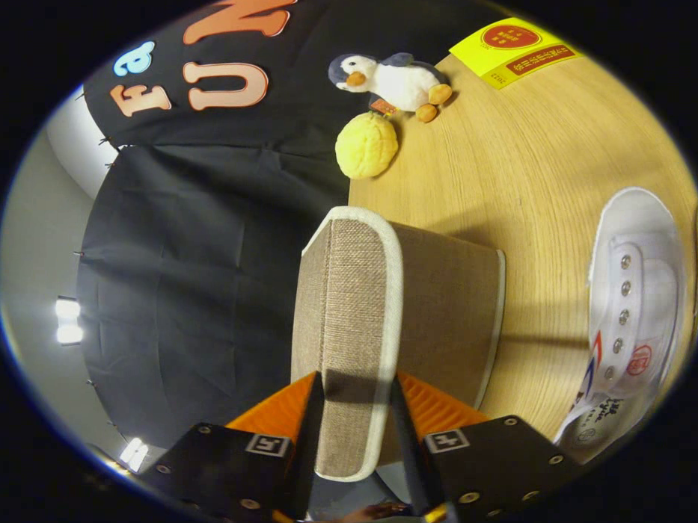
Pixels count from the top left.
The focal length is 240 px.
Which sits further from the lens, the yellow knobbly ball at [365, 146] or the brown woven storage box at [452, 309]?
The yellow knobbly ball

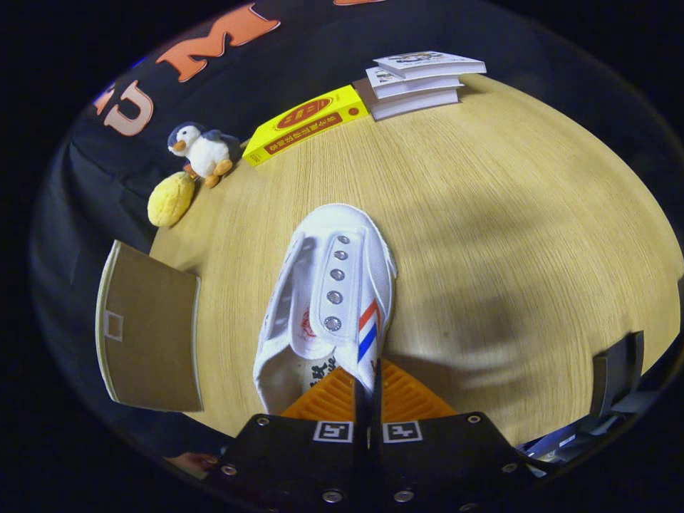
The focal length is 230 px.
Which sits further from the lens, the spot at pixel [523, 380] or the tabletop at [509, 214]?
The tabletop at [509, 214]

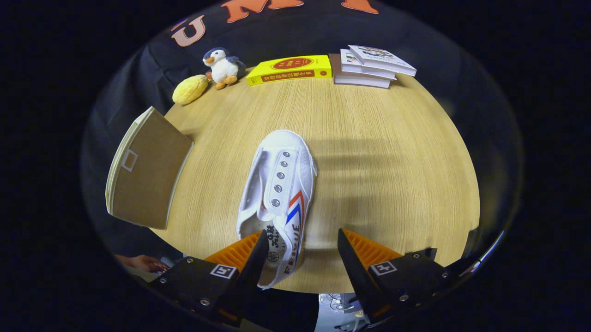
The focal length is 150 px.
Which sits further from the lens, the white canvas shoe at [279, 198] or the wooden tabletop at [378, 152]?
The wooden tabletop

